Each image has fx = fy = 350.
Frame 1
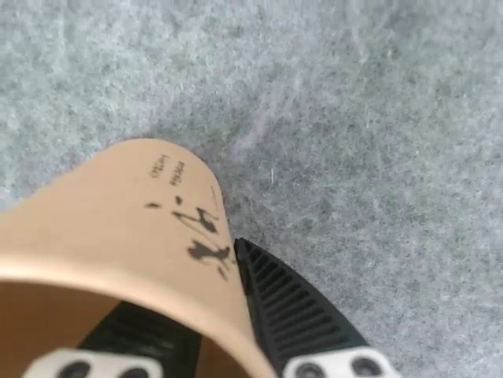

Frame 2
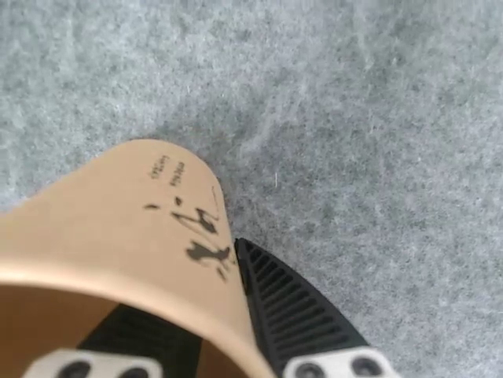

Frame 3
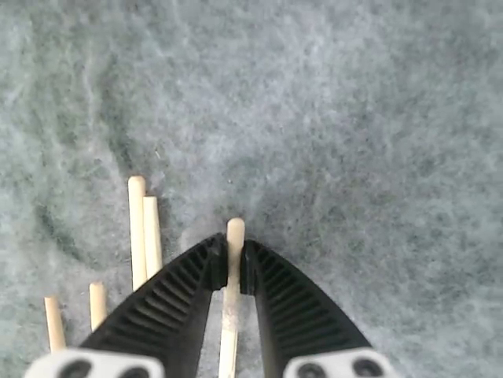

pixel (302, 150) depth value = 0.120 meters.
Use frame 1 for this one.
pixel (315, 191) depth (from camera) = 0.144 meters.
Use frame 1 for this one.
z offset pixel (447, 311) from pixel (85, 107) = 0.024 meters.
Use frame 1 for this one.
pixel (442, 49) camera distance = 0.142 meters.
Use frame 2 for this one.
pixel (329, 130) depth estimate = 0.141 meters.
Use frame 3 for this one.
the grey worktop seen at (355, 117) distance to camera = 0.115 meters.
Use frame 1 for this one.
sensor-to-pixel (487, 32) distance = 0.142 meters.
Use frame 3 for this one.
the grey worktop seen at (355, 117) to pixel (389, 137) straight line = 0.013 meters.
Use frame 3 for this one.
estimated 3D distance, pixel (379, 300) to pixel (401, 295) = 0.007 meters.
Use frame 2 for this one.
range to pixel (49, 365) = 0.066 meters.
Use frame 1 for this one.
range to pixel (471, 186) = 0.150 meters.
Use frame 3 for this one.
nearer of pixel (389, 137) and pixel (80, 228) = Pixel (389, 137).
